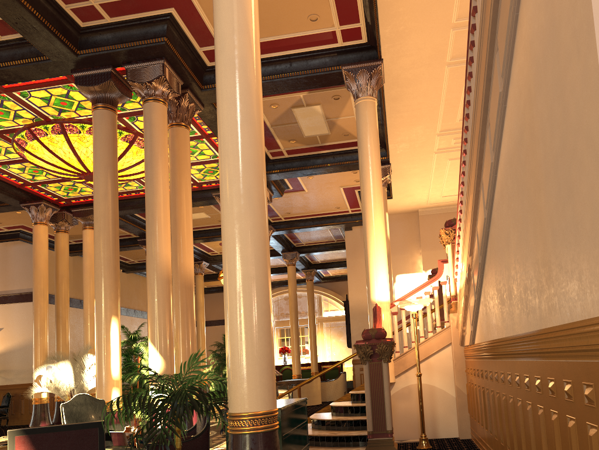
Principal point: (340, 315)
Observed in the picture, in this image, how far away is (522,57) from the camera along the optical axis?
3.27 meters

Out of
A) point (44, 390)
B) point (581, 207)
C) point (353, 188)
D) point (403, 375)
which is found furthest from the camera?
point (353, 188)

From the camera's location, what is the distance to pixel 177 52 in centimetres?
752

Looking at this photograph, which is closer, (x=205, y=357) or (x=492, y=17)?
(x=492, y=17)

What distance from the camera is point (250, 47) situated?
3.85 m

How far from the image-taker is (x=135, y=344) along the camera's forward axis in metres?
8.18

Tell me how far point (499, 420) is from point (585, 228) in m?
2.93

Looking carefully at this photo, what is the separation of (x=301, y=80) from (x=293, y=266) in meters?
12.6

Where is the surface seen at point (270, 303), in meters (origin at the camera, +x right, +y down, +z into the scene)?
(-0.51, -0.09, 3.76)

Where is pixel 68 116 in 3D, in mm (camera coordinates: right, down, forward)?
(-5140, -3722, 9534)

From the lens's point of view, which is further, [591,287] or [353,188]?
[353,188]

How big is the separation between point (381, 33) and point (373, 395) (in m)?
5.73

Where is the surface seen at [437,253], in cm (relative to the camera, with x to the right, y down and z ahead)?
(333, -213, 1738)

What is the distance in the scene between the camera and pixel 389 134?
38.0ft

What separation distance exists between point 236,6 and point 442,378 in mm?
5595

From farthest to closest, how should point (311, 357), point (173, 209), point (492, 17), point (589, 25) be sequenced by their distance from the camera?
point (311, 357), point (173, 209), point (492, 17), point (589, 25)

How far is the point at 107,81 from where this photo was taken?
301 inches

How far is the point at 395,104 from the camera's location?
10.2m

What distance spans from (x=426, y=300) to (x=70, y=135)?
7.70m

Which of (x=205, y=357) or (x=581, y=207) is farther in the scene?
(x=205, y=357)

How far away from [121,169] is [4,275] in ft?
30.2

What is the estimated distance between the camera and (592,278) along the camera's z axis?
2.35 metres

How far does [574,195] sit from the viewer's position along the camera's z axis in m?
2.51
